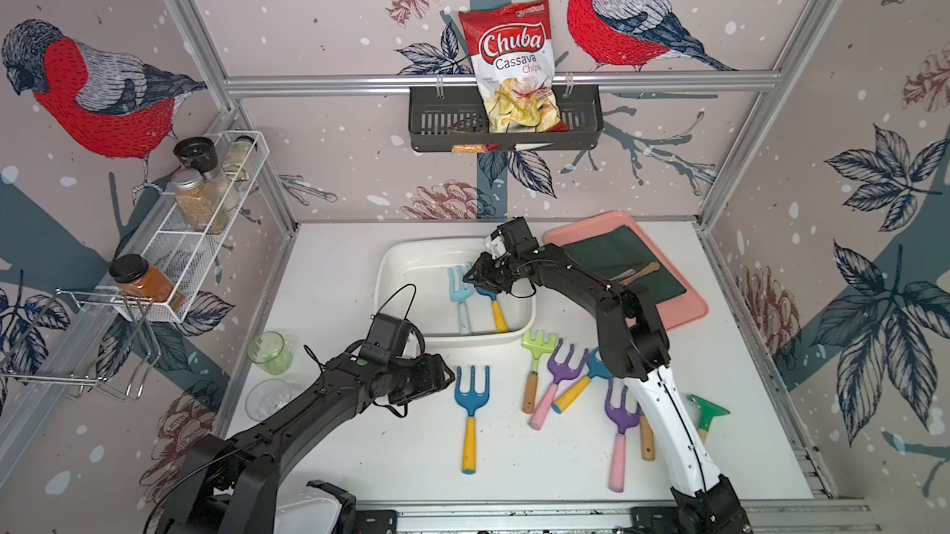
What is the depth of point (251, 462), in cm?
44.5
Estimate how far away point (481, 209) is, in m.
1.258
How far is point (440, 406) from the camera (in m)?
0.899
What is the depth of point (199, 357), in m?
0.892
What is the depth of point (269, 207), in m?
1.192
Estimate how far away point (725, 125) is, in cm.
108.3
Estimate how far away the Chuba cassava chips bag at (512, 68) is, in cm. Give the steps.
Edge pixels: (503, 4), (521, 132)
True size: about 24.1 cm
Size in the image = sqrt((521 - 503)^2 + (132 - 4)^2) = 129 px
Focal length: about 440 px
Distance from the camera = focal length * true size / size in the image = 440 * 24.1 / 129 = 82.2 cm
